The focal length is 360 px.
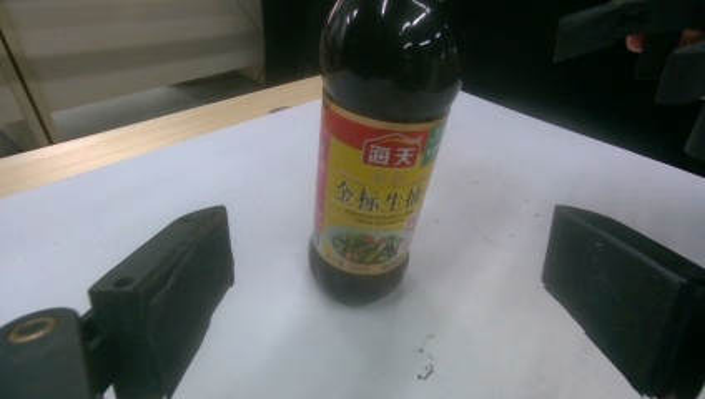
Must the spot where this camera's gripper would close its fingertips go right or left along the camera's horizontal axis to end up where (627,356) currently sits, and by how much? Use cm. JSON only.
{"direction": "right", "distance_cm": 4.4}

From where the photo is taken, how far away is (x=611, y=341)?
73mm

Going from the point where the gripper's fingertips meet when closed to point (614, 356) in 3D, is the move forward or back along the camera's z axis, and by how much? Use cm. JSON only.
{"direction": "back", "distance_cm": 4.1}

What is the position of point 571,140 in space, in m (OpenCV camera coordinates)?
(0.291, -0.079, 0.479)

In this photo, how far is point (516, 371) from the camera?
0.21 m

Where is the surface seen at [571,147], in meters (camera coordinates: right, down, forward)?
(0.282, -0.068, 0.463)

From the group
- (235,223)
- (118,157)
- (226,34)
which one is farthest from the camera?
(226,34)

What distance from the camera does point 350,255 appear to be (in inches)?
7.89

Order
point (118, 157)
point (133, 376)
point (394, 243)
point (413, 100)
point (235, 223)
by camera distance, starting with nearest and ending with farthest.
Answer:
point (133, 376) < point (413, 100) < point (394, 243) < point (235, 223) < point (118, 157)

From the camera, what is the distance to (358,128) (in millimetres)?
156

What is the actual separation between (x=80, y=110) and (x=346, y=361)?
1.75 meters

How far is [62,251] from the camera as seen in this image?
239 mm

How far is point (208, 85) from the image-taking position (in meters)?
1.85

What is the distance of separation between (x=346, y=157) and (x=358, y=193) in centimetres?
1.9

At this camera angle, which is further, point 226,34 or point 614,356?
point 226,34

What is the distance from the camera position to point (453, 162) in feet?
1.29

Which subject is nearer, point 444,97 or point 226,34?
point 444,97

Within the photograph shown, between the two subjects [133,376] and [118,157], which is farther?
[118,157]

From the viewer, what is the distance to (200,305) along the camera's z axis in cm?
7.7

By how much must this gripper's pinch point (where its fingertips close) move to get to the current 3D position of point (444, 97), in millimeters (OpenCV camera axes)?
(28, -50, 35)

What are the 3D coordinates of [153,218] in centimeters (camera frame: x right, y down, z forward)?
(-15.2, 1.4, 27.4)

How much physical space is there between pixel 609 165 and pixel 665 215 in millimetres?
93

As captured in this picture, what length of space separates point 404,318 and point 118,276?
0.641 ft

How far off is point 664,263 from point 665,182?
465 millimetres

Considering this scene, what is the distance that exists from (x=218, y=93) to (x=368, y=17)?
1.85m

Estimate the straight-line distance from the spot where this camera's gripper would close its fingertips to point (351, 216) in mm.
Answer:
71

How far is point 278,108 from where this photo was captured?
49.1 cm
